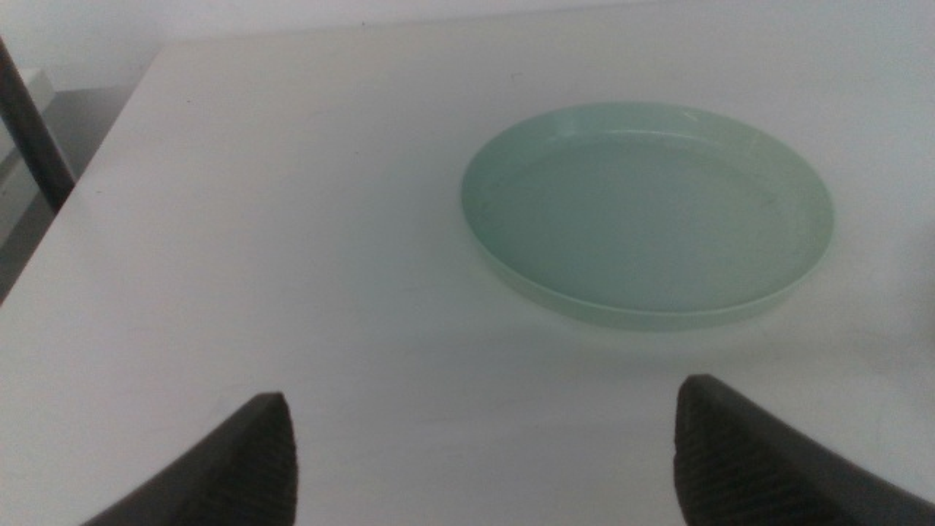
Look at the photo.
**Question:** Keeping the green bowl at (650, 216) where it is, which way must the dark bar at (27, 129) be moved to reach it, right or left?
[1] right
[2] left
**Answer:** 1

**Question:** If the camera-carrying gripper advances 60 centimetres, do the fingertips travel past the point even with the green bowl at (650, 216)?
[1] No
[2] Yes
**Answer:** 2

**Question:** Down or up in the picture: which way must the dark bar go to end up at the green bowl at (650, 216)?
[1] down
[2] up
**Answer:** 1

